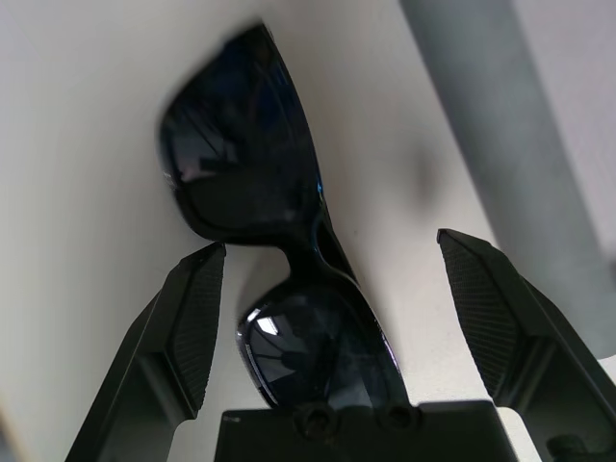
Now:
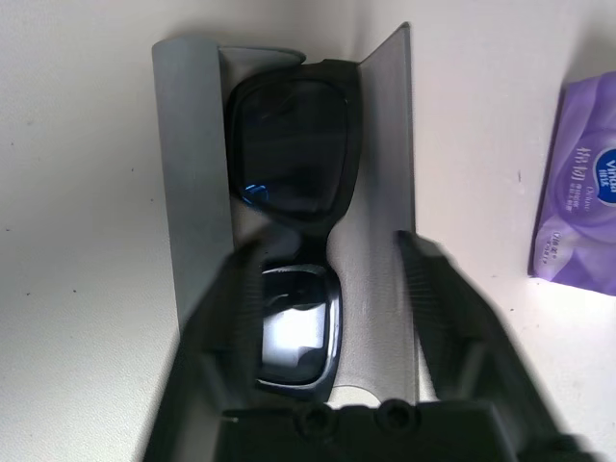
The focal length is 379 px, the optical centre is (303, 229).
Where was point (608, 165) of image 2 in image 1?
out of view
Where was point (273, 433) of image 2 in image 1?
on the gripper
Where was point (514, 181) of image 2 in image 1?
out of view
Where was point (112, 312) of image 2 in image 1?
[402, 262]
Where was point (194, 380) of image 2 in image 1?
on the gripper
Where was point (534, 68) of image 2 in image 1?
out of view
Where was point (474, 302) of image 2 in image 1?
on the gripper
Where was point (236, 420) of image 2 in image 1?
on the gripper
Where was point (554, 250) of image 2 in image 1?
out of view
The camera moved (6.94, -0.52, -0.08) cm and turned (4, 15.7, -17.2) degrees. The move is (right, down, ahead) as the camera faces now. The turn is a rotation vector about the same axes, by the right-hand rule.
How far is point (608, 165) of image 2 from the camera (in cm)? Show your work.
Same point in image 1: out of view, so can't triangulate
Estimated depth ≈ 19.2 cm
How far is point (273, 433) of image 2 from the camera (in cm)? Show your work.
Same point in image 1: it moves with the camera, so can't triangulate
Estimated depth ≈ 6.0 cm
